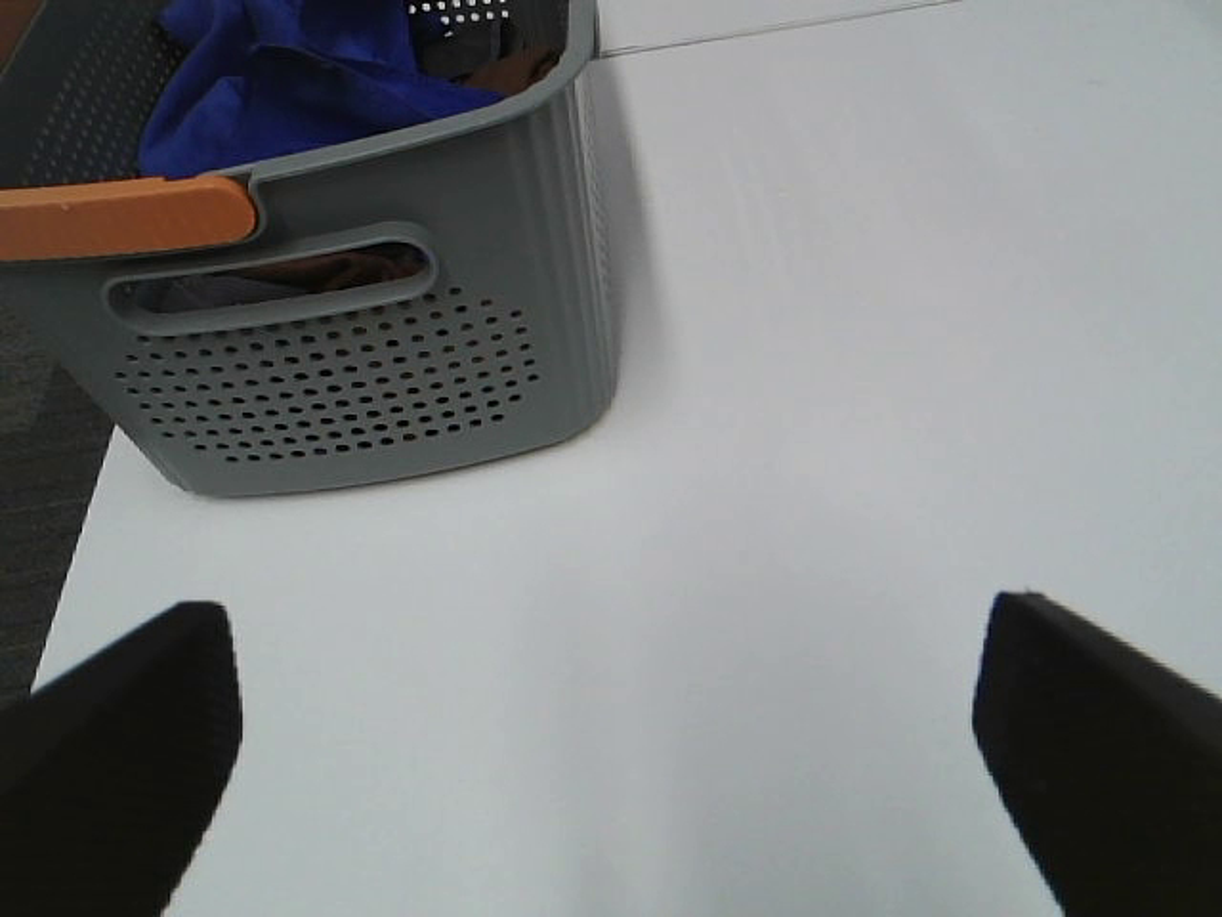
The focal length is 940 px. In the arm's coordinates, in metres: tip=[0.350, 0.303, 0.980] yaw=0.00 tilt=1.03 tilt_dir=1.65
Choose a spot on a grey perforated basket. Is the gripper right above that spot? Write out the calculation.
Grey perforated basket: pixel (384, 383)
Going straight down, the gripper lands: below the image
Error right in the image ≈ -0.111 m
Error up in the image ≈ 0.206 m
Image right, in the arm's axes = (cos(yaw), sin(yaw)) = (cos(0.00), sin(0.00)) = (1.000, 0.000)
Image up, in the arm's axes = (-sin(yaw), cos(yaw)) = (0.000, 1.000)
Move = error right × image right + error up × image up = -0.111 × (1.000, 0.000) + 0.206 × (0.000, 1.000) = (-0.111, 0.206) m
New position = tip + move = (0.350, 0.303) + (-0.111, 0.206) = (0.239, 0.509) m
Distance to move = √((-0.111)² + 0.206²) = 0.234 m
Lined up (within 0.02 m)? 0.234 ≥ 0.02, so no
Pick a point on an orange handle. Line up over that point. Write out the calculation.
Orange handle: pixel (125, 214)
Going straight down, the gripper lands: below the image
Error right in the image ≈ -0.164 m
Error up in the image ≈ 0.191 m
Image right, in the arm's axes = (cos(yaw), sin(yaw)) = (cos(0.00), sin(0.00)) = (1.000, 0.000)
Image up, in the arm's axes = (-sin(yaw), cos(yaw)) = (0.000, 1.000)
Move = error right × image right + error up × image up = -0.164 × (1.000, 0.000) + 0.191 × (0.000, 1.000) = (-0.164, 0.191) m
New position = tip + move = (0.350, 0.303) + (-0.164, 0.191) = (0.186, 0.494) m
Distance to move = √((-0.164)² + 0.191²) = 0.252 m
Already lined up (within 0.02 m)? 0.252 ≥ 0.02, so no
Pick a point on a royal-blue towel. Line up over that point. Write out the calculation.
Royal-blue towel: pixel (289, 86)
Going straight down, the gripper lands: below the image
Error right in the image ≈ -0.179 m
Error up in the image ≈ 0.385 m
Image right, in the arm's axes = (cos(yaw), sin(yaw)) = (cos(0.00), sin(0.00)) = (1.000, 0.000)
Image up, in the arm's axes = (-sin(yaw), cos(yaw)) = (0.000, 1.000)
Move = error right × image right + error up × image up = -0.179 × (1.000, 0.000) + 0.385 × (0.000, 1.000) = (-0.179, 0.385) m
New position = tip + move = (0.350, 0.303) + (-0.179, 0.385) = (0.171, 0.688) m
Distance to move = √((-0.179)² + 0.385²) = 0.425 m
Already lined up (within 0.02 m)? 0.425 ≥ 0.02, so no
